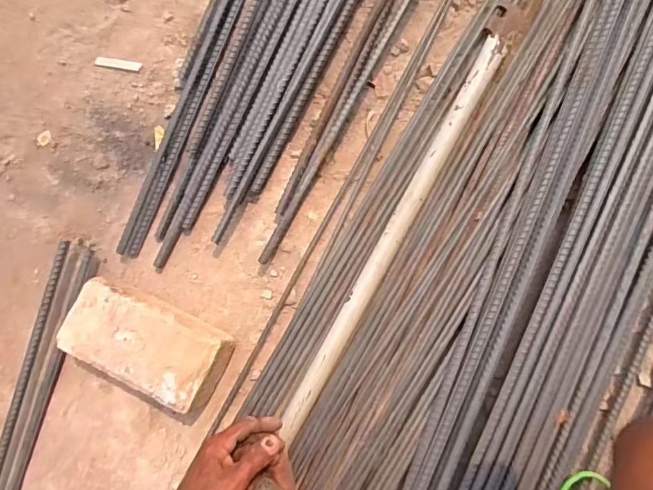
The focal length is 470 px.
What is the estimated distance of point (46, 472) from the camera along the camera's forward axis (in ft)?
2.26

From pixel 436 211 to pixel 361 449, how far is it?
0.34m

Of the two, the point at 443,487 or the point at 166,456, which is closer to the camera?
the point at 443,487

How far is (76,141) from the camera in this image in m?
0.74

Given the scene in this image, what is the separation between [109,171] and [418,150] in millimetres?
475

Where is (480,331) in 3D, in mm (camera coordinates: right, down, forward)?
(199, 111, 599)

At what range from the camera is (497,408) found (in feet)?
1.96

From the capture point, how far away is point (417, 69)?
0.69 metres

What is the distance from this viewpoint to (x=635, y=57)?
1.949 ft

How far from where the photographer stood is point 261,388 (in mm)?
658

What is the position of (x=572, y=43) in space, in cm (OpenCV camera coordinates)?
(33.1, -27.1, 61.7)

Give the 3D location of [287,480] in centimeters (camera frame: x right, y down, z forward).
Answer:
(-4.8, 29.6, 59.4)

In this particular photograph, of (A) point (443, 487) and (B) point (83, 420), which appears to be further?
(B) point (83, 420)

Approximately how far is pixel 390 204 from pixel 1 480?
0.67 metres

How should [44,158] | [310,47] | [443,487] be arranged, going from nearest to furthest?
[443,487] → [310,47] → [44,158]

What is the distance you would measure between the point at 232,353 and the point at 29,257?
13.71 inches

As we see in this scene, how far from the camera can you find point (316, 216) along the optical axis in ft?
2.22

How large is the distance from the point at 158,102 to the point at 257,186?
0.698 feet

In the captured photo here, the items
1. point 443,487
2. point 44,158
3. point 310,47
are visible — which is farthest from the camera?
point 44,158

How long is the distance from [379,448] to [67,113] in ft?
2.22

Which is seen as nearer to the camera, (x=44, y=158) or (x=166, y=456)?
(x=166, y=456)

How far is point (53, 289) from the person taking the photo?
0.69 meters

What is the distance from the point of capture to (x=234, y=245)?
2.306ft
